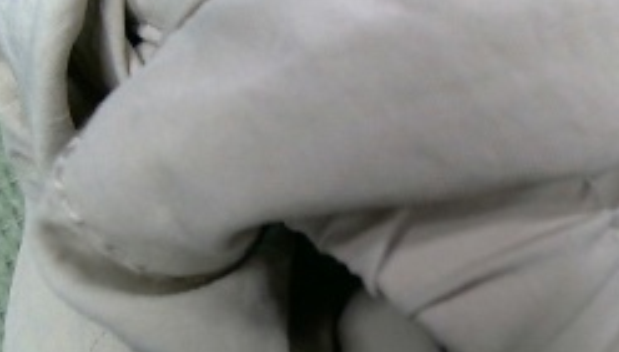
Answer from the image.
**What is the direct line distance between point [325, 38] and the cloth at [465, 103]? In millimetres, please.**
15 millimetres.

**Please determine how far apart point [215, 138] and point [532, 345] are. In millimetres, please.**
40 millimetres.

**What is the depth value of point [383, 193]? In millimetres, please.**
56 millimetres.

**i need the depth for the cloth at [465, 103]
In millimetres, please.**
52 millimetres.

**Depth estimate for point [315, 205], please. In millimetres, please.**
57 millimetres.

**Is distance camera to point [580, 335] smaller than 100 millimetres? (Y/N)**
Y.

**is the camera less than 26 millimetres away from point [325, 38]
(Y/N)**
N.

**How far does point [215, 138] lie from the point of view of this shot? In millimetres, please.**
57 millimetres.

